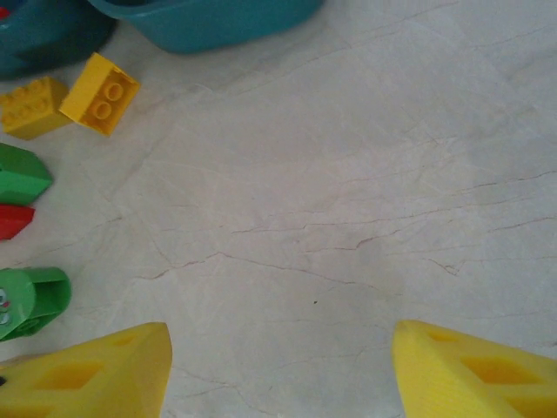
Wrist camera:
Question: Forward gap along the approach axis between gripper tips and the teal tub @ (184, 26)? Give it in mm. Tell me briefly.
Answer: 166mm in the pointing direction.

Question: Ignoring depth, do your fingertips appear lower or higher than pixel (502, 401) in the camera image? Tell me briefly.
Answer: The fingertips are higher in the camera image.

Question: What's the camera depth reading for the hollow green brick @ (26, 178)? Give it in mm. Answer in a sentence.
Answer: I'd say 244mm.

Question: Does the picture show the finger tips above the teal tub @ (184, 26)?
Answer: No.

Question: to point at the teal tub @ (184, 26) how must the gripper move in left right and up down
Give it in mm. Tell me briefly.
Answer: 57mm left and 81mm up, then it's aligned.

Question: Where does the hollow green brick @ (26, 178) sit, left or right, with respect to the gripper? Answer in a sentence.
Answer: That's left.

